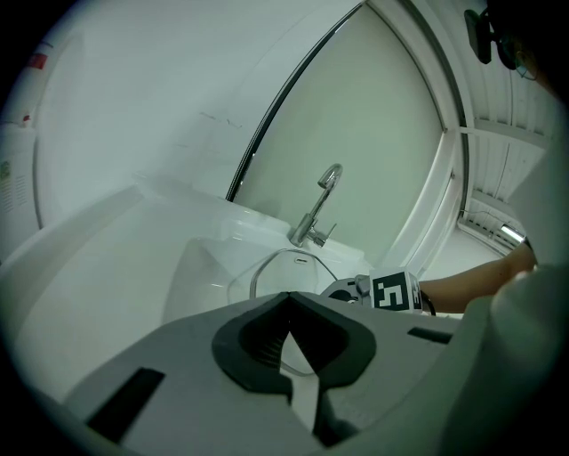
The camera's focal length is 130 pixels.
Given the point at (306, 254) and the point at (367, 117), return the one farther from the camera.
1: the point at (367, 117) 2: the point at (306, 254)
1
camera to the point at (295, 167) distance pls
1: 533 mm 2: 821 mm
1
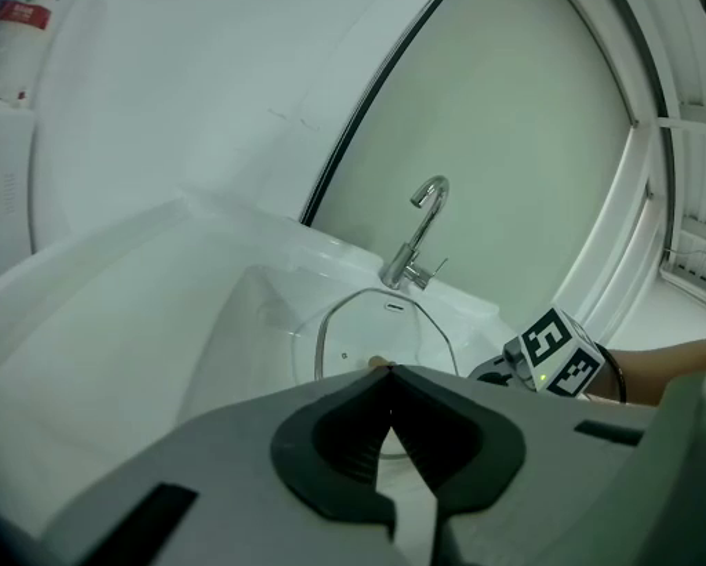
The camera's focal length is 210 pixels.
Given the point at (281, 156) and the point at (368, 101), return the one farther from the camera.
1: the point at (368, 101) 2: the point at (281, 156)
1
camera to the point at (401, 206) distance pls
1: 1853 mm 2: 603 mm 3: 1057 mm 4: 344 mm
2
